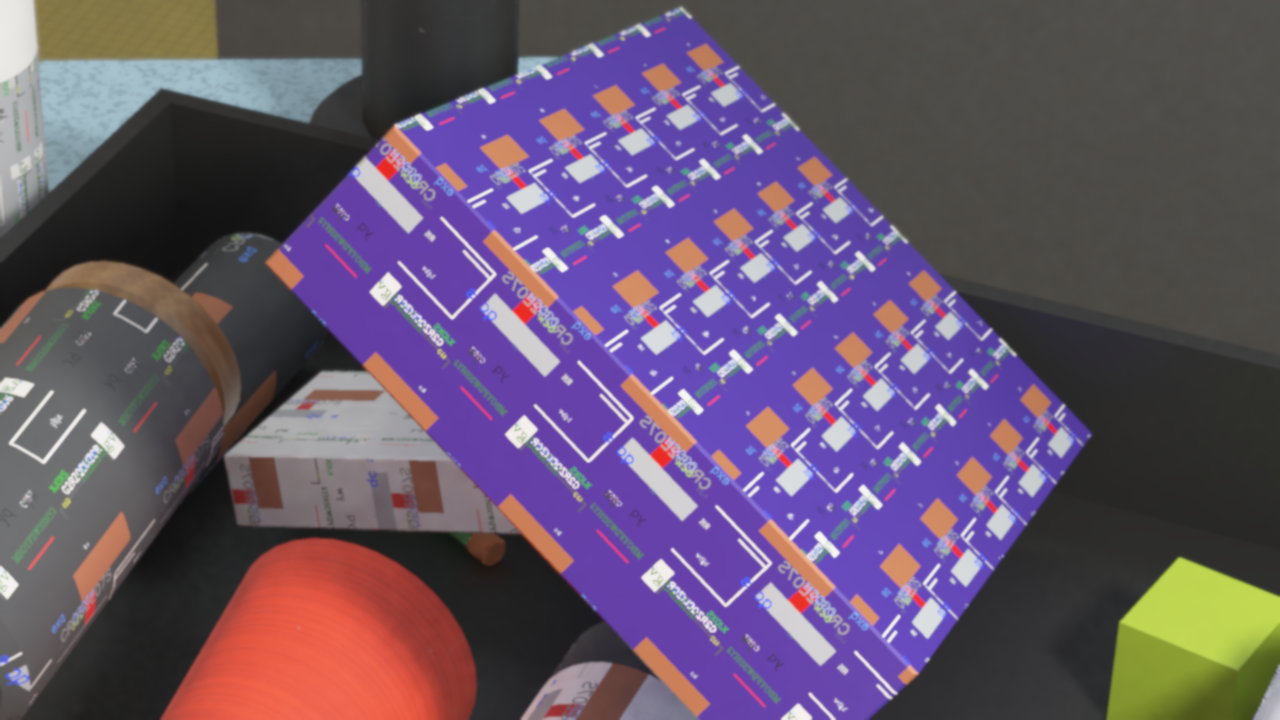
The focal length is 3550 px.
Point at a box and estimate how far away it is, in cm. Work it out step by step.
Pixel: (690, 370)
Opposite edges: (442, 106), (948, 631)
Size in pixels = sqrt((948 - 442)**2 + (631 - 106)**2) = 729 px
True size ~ 19.9 cm
Depth = focal length * true size / size in pixels = 3550 * 19.9 / 729 = 96.9 cm
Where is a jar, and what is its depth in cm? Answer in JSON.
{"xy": [95, 449], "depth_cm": 106.1}
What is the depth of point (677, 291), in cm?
100.2
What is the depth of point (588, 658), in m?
1.061
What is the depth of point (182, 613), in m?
1.165
